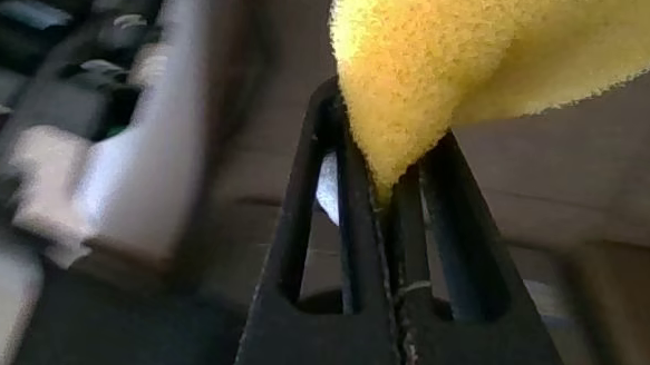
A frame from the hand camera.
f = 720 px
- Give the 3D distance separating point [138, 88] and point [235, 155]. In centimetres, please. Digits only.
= 26.8
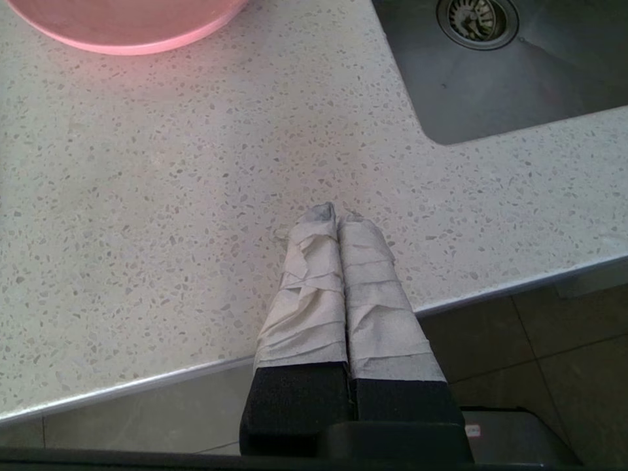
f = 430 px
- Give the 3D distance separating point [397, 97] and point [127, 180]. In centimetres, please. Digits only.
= 18.3
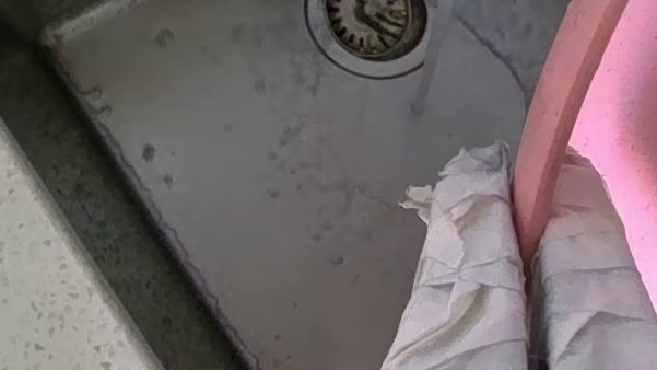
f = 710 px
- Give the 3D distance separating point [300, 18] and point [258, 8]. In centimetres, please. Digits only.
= 3.2
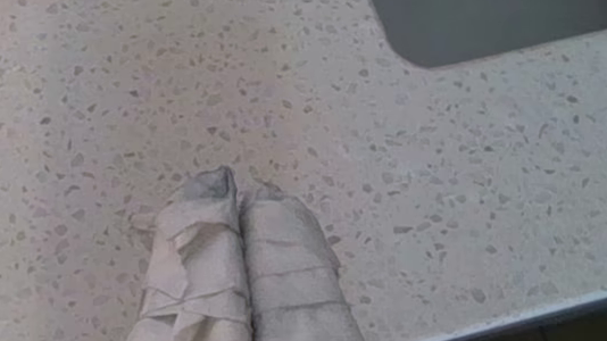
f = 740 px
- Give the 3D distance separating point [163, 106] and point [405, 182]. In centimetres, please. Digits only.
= 9.0
